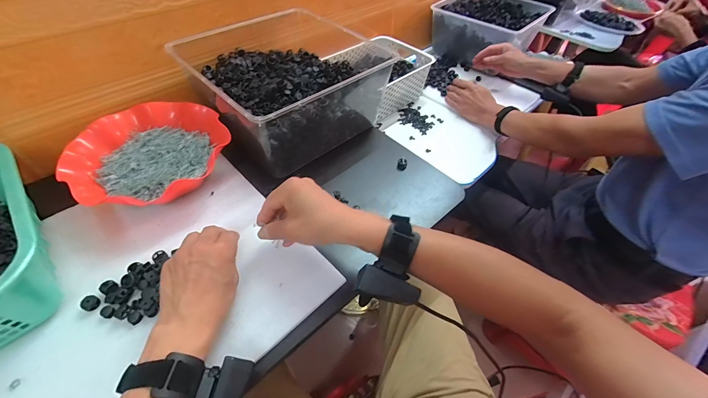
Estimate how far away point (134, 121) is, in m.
0.459
